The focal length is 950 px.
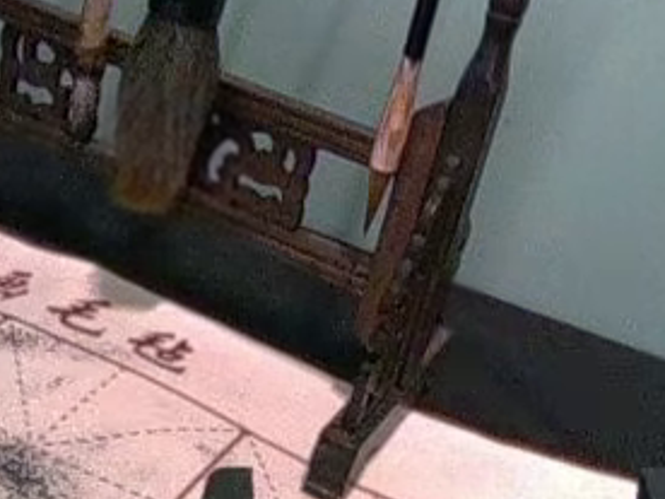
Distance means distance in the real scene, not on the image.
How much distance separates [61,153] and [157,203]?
0.060 metres

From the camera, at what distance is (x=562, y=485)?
337 mm

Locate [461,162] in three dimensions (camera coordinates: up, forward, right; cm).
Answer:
(2.8, 30.0, 4.1)

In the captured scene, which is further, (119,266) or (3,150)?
(3,150)

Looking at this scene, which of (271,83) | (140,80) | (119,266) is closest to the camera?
(140,80)

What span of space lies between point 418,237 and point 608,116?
0.161m

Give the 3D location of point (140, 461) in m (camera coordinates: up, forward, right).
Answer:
(-0.066, 0.307, -0.060)

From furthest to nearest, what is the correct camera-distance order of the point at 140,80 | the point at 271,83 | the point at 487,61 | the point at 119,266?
the point at 271,83 > the point at 119,266 > the point at 140,80 > the point at 487,61

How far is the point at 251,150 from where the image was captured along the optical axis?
0.343 m

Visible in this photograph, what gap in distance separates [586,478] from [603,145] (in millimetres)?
154

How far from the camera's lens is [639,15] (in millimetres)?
396

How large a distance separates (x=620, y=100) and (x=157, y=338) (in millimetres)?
222

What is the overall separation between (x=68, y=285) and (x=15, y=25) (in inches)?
4.07

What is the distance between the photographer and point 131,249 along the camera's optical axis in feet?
1.393

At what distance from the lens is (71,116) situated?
0.360m

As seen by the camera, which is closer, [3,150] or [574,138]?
[574,138]

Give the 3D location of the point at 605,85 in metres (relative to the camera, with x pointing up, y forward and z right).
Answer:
(0.073, 0.411, 0.122)

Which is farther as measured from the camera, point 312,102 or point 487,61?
point 312,102

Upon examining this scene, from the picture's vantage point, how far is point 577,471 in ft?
1.134

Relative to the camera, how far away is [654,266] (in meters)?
0.429

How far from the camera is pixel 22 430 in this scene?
31.1 centimetres

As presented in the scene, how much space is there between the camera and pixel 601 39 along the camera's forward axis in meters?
0.405

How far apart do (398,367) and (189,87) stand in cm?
11.9
